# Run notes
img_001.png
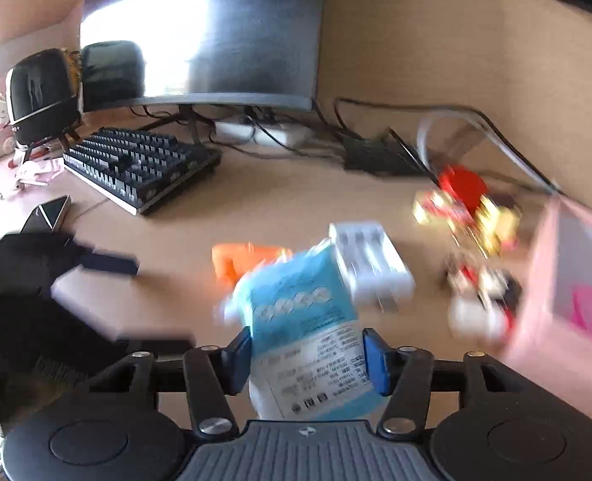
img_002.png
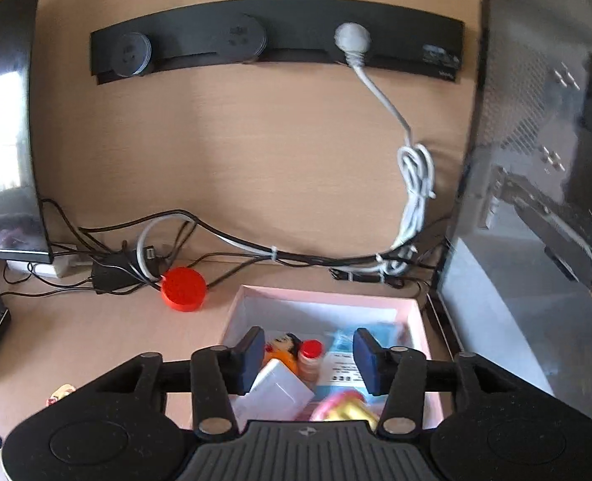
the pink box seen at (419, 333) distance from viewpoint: 28.1 centimetres
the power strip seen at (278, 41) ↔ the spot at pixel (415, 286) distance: 37.8 centimetres
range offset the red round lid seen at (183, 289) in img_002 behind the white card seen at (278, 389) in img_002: 14.7 centimetres
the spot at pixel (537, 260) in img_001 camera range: 19.2 centimetres
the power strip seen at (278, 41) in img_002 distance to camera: 30.3 centimetres
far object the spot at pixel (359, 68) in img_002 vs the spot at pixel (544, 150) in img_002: the spot at pixel (359, 68) in img_002
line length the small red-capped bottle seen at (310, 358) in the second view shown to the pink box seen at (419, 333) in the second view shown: 11.0 centimetres
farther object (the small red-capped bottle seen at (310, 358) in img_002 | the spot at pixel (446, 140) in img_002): the spot at pixel (446, 140) in img_002
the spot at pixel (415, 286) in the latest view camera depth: 43.2 centimetres
